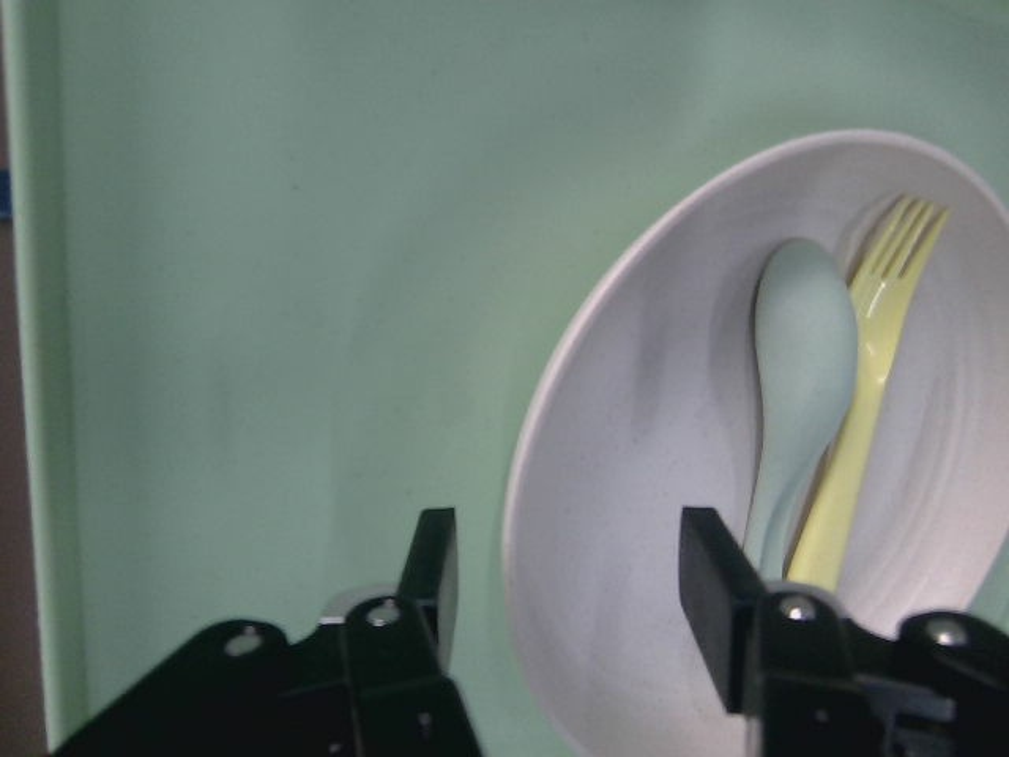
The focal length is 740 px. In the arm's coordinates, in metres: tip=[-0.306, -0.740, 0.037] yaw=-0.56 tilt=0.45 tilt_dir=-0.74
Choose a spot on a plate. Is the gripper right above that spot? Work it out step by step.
Plate: at (642, 421)
Going straight down, the gripper lands at: (522, 508)
Gap right in the picture ≈ 0.037 m
Gap up in the picture ≈ 0.014 m
Picture right, in the arm's axes = (cos(yaw), sin(yaw)) = (cos(-0.56), sin(-0.56)) = (0.847, -0.531)
Picture up, in the arm's axes = (-sin(yaw), cos(yaw)) = (0.531, 0.847)
Move = gap right × picture right + gap up × picture up = 0.037 × (0.847, -0.531) + 0.014 × (0.531, 0.847) = (0.039, -0.008) m
Goal = tip + move = (-0.306, -0.740) + (0.039, -0.008) = (-0.267, -0.748) m
Length of the move = √(0.039² + (-0.008)²) = 0.040 m
Lined up (within 0.02 m)? 0.040 ≥ 0.02, so no
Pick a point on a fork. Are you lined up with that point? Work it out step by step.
Fork: at (888, 275)
Going straight down, the gripper lands at: (522, 508)
Gap right in the picture ≈ 0.118 m
Gap up in the picture ≈ 0.047 m
Picture right, in the arm's axes = (cos(yaw), sin(yaw)) = (cos(-0.56), sin(-0.56)) = (0.847, -0.531)
Picture up, in the arm's axes = (-sin(yaw), cos(yaw)) = (0.531, 0.847)
Move = gap right × picture right + gap up × picture up = 0.118 × (0.847, -0.531) + 0.047 × (0.531, 0.847) = (0.125, -0.023) m
Goal = tip + move = (-0.306, -0.740) + (0.125, -0.023) = (-0.181, -0.763) m
Length of the move = √(0.125² + (-0.023)²) = 0.127 m
Lined up (within 0.02 m)? 0.127 ≥ 0.02, so no
